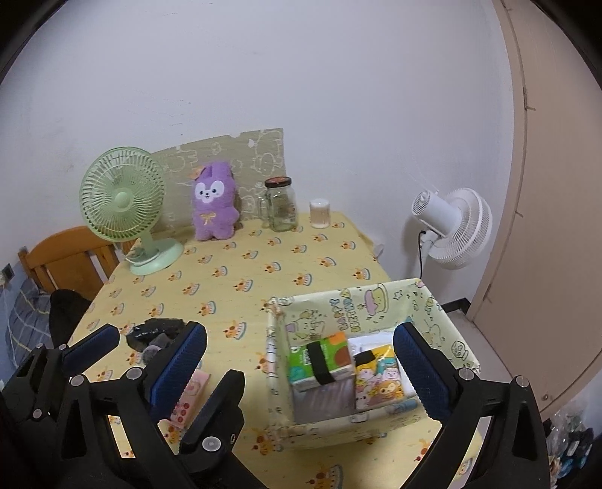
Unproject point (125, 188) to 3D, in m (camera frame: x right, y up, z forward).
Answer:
(-0.358, 0.145, 0.362)

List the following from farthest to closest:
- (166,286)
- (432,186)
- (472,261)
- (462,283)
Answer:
(462,283), (432,186), (472,261), (166,286)

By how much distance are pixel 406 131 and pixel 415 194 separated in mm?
241

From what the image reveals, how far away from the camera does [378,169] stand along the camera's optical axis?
2.281 feet

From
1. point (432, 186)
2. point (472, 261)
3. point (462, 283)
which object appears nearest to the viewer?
point (472, 261)

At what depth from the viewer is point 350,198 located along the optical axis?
74.0 cm

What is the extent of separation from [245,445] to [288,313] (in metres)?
0.17

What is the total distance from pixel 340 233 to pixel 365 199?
0.23 m

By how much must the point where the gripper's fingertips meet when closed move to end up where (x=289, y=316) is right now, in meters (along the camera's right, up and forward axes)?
(-0.012, -0.032, 0.140)

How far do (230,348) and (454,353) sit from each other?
0.30 m

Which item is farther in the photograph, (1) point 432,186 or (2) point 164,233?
(1) point 432,186

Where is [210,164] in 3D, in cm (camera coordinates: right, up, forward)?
(-26.2, 27.9, 60.7)

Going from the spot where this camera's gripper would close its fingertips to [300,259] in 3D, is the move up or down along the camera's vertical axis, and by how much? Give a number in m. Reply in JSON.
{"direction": "up", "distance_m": 0.035}

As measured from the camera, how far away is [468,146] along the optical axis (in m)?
0.67

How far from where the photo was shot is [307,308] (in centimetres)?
26.6

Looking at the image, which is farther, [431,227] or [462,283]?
[462,283]

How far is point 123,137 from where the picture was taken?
0.50 metres

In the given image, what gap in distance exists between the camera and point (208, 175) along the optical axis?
59.5 centimetres

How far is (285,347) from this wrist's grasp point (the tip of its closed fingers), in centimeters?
14.4

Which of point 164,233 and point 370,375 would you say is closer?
point 370,375

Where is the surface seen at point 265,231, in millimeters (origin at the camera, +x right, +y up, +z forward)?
(-96, 76, 645)

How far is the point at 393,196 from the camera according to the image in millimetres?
754

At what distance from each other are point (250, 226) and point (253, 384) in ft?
1.64

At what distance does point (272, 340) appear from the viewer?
0.694 feet

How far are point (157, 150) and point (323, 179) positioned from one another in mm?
538

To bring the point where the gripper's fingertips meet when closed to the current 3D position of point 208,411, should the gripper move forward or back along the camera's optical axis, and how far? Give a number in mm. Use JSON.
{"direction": "back", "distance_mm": 55}

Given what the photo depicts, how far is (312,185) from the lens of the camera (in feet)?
2.31
